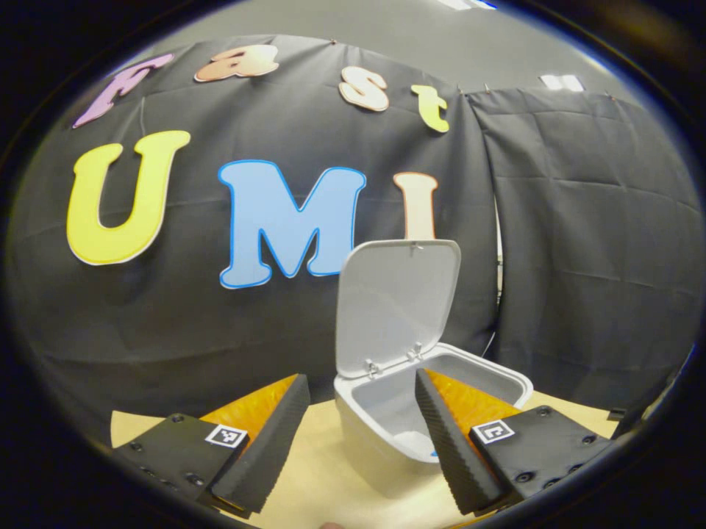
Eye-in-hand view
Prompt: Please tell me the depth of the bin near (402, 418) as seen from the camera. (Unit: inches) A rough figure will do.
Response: It's roughly 13 inches from the lens.

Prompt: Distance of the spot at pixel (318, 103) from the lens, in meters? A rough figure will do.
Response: Somewhere near 0.55 meters.

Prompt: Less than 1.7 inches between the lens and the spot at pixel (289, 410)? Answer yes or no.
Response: no

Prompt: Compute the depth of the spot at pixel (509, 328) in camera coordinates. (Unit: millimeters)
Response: Around 762 millimeters.

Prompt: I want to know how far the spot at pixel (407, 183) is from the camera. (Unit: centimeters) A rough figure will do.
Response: 72 centimeters or so.

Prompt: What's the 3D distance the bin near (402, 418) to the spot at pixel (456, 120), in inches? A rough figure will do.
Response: Somewhere around 52 inches.

